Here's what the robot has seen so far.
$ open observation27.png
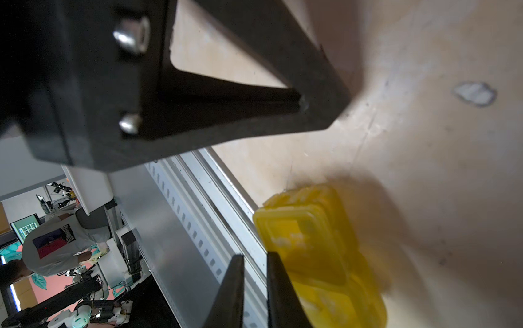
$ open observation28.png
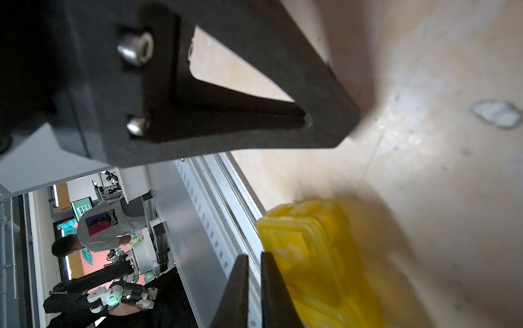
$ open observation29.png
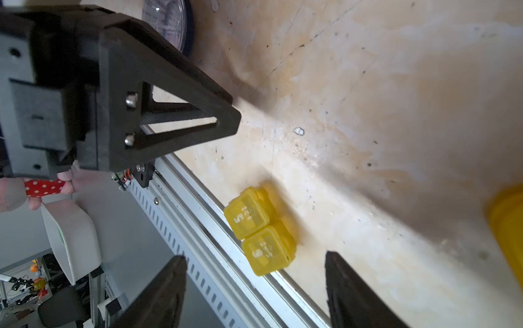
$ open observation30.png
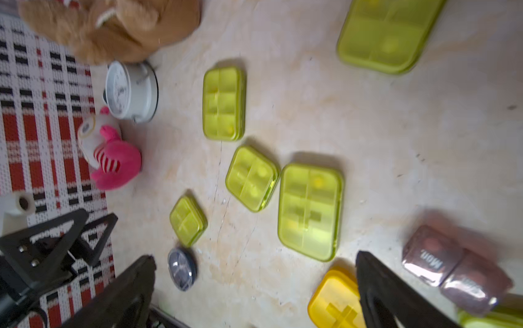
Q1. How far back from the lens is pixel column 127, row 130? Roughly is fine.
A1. About 19 in

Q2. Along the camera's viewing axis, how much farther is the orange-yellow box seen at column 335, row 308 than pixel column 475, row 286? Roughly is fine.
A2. About 3 in

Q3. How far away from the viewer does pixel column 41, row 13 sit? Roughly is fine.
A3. About 12 in

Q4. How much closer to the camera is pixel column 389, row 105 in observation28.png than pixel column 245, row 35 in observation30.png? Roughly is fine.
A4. 9 in

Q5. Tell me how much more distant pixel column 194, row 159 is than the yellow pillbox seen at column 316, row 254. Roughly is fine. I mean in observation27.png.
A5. About 4 in

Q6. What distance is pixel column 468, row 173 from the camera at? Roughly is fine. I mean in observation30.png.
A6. About 7 in

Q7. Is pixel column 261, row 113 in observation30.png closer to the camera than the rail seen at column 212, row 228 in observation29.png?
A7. No

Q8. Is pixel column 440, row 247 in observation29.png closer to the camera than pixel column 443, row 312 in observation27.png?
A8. No

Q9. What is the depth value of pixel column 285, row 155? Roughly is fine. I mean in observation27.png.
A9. About 4 in

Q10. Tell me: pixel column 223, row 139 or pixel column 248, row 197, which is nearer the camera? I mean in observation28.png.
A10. Pixel column 223, row 139

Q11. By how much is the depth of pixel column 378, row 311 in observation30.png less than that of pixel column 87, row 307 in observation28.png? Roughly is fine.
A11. 24 in

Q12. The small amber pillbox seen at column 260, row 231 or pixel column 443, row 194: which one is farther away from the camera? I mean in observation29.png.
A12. The small amber pillbox seen at column 260, row 231

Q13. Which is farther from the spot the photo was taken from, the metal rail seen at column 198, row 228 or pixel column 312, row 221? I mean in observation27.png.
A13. The metal rail seen at column 198, row 228

